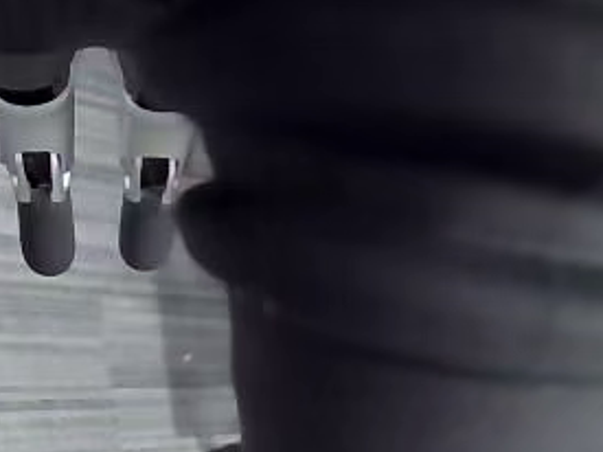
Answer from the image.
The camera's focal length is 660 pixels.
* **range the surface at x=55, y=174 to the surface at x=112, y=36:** 9.7 cm
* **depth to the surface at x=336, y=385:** 5.4 cm
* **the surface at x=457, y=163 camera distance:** 5.1 cm
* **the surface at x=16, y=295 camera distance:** 72.0 cm
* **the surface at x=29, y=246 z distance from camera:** 17.9 cm
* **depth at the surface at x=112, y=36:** 6.8 cm
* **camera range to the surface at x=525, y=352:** 5.1 cm
